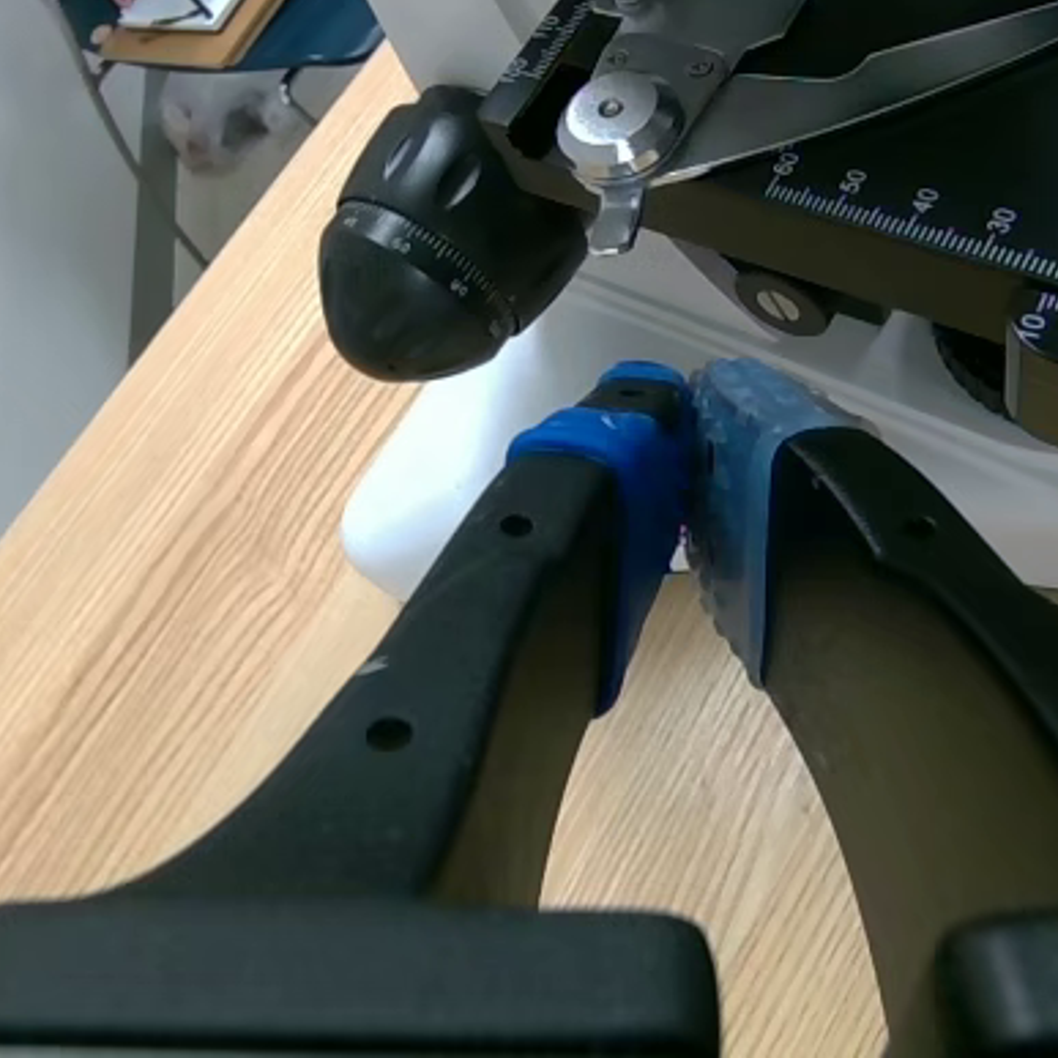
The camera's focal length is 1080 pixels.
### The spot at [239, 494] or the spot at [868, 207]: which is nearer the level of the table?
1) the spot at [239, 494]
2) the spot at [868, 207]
1

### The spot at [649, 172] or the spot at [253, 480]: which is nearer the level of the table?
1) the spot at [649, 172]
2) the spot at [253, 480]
2

